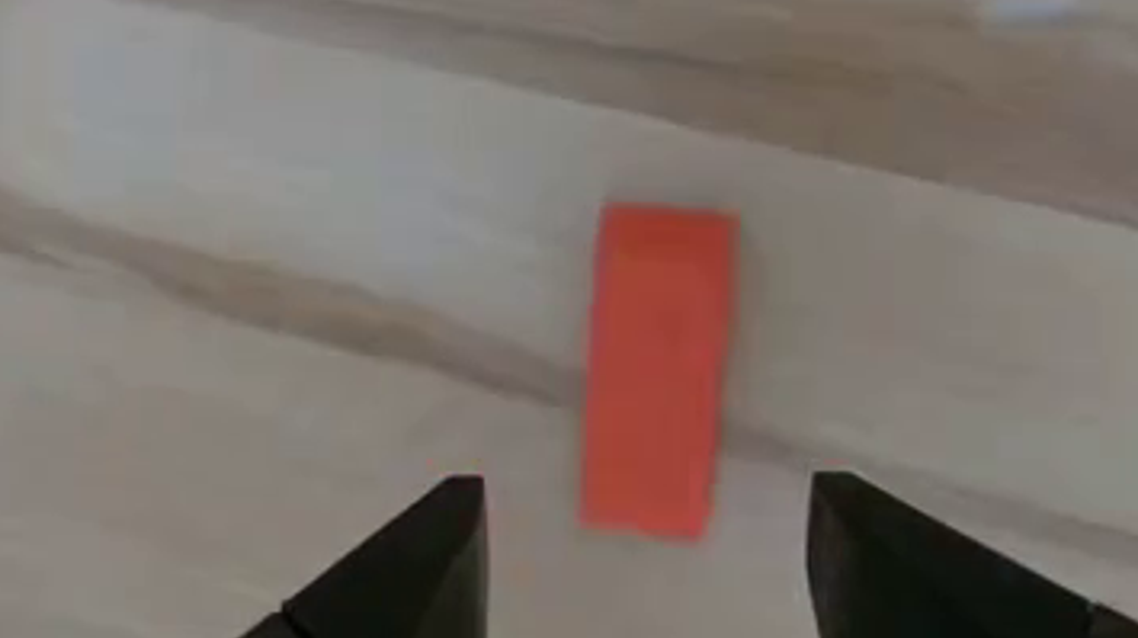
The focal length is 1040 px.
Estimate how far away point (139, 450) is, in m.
0.190
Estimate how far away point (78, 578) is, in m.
0.199
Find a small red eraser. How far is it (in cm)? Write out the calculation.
Location: (655, 370)
Edges: (644, 534), (670, 208)
Span in the image = sqrt((670 - 644)^2 + (534 - 208)^2) = 327 px
True span ≈ 5.1 cm
Depth = focal length * true span / span in the image = 1040 * 5.1 / 327 = 16.2 cm
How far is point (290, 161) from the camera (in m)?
0.172
